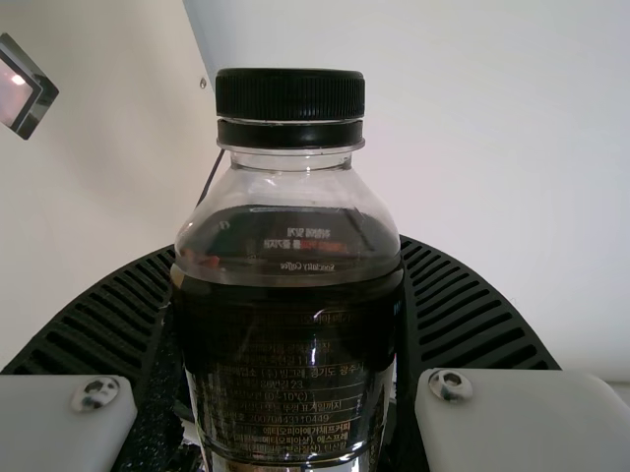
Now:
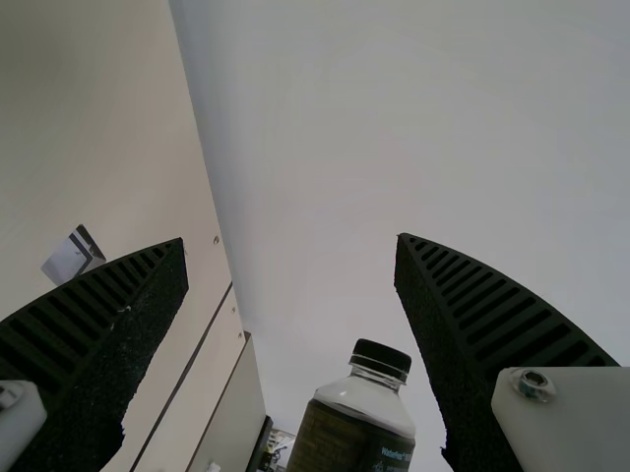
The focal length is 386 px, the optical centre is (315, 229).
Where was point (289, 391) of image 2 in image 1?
hidden
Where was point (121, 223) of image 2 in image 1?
[67, 44]
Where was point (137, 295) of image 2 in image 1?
on the gripper
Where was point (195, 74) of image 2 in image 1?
out of view
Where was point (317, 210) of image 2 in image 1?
[317, 40]
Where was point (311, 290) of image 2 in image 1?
hidden
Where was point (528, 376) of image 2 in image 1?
on the gripper
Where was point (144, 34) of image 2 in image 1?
out of view
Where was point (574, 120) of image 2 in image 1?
out of view
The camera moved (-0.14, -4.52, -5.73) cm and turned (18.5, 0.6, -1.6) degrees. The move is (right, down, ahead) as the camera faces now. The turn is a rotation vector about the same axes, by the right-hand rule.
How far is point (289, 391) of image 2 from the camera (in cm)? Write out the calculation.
In image 1: hidden, so can't triangulate
Depth ≈ 122.4 cm
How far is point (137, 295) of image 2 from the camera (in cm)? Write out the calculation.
In image 1: it moves with the camera, so can't triangulate
Depth ≈ 9.8 cm
